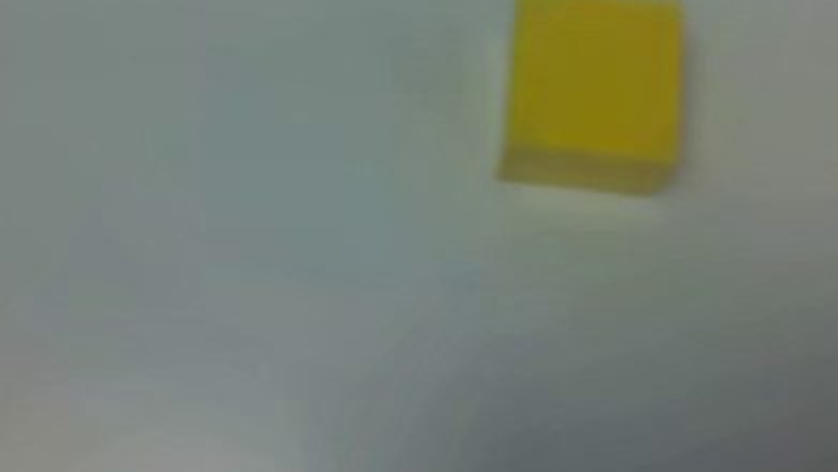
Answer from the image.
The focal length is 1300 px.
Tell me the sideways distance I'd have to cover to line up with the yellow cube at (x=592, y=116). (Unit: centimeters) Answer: Approximately 5.9 cm to the right.
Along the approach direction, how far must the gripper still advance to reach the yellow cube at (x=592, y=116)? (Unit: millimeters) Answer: About 174 mm, forward only.
